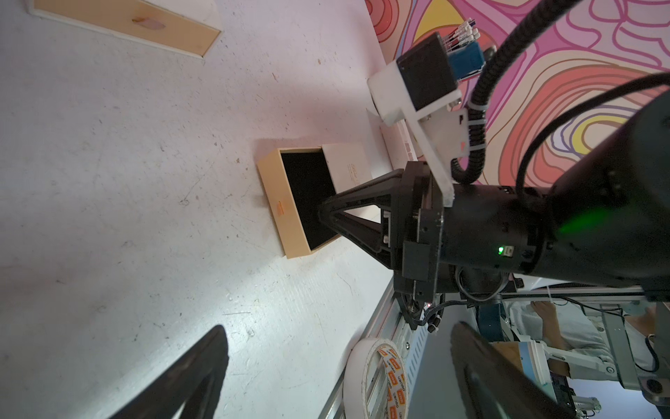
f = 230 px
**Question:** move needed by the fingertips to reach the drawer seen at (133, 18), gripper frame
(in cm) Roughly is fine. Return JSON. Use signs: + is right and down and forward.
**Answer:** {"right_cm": -12, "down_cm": -12, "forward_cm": 11}

